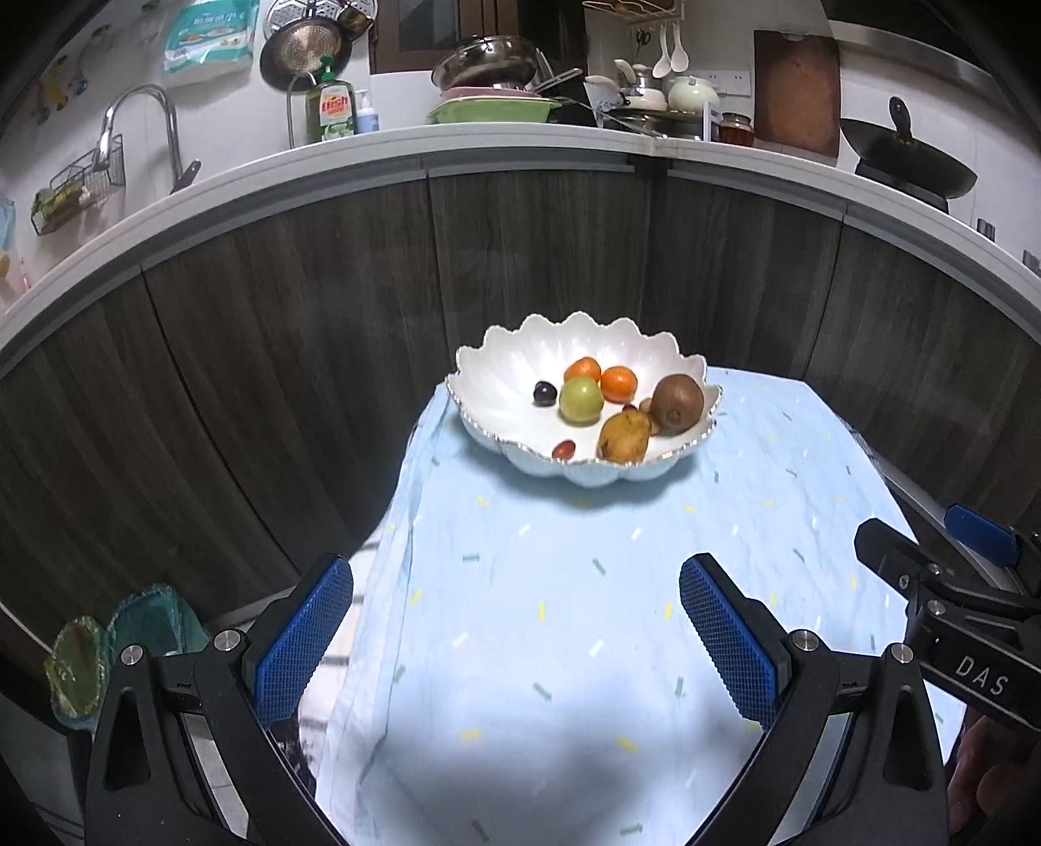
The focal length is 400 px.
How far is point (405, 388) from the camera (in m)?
0.607
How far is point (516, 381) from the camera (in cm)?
48.0
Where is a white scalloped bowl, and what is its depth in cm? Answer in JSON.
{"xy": [493, 380], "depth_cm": 46.1}
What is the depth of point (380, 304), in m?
0.509
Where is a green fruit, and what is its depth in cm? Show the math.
Location: (580, 401)
Edge pixels: (581, 377), (581, 423)
Size in pixels = 423 - 377 = 46 px
Actual size ≈ 4.9 cm
Distance from the camera = focal length · actual size / size in pixels = 400 · 4.9 / 46 = 42.6 cm
